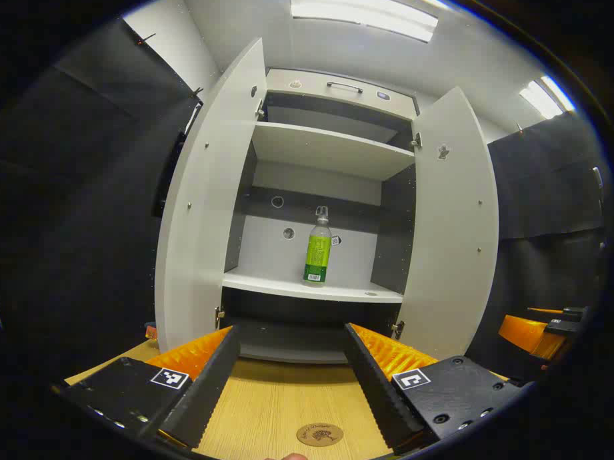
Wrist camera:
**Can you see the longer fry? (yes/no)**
No

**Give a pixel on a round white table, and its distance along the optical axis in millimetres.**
I'd need a view that shows the round white table, and this one doesn't.

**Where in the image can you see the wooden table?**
(x=282, y=398)

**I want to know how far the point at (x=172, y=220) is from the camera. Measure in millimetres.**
181 millimeters

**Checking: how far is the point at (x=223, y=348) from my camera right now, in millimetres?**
107 millimeters

